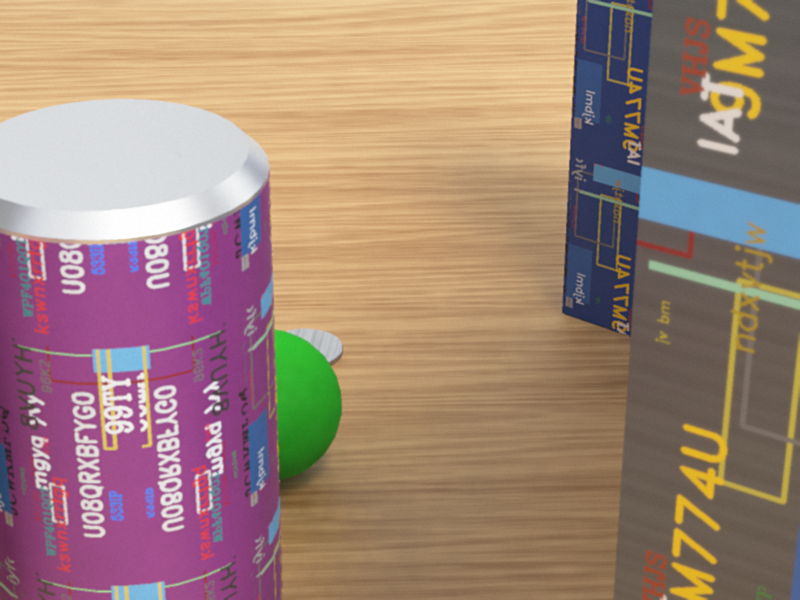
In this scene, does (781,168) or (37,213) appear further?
(37,213)

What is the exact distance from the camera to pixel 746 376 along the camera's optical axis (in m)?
0.30

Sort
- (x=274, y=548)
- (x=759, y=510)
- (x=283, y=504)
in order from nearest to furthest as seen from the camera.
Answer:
1. (x=759, y=510)
2. (x=274, y=548)
3. (x=283, y=504)

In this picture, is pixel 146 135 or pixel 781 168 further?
pixel 146 135

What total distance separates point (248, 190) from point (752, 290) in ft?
0.42

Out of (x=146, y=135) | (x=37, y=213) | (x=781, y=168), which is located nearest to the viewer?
(x=781, y=168)

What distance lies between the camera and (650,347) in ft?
1.01

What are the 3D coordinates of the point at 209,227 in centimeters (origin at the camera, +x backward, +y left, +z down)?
(-38.0, 3.7, -1.4)

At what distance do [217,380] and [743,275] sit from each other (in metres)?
0.14

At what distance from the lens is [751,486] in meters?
0.31

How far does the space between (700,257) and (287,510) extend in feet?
0.74

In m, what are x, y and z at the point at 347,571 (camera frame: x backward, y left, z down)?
(-0.477, 0.013, 0.067)

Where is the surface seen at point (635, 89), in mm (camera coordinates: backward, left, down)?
(-548, -66, -59)

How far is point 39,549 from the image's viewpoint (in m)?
0.41

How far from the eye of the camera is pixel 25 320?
0.38m

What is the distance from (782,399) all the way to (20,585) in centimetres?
19.1

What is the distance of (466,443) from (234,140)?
15.4cm

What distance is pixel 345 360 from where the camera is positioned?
0.57 m

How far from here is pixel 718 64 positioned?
281mm

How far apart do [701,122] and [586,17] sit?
0.27m

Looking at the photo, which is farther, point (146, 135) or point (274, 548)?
point (274, 548)

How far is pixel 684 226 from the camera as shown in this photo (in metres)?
0.29

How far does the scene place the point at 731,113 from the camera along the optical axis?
0.28m
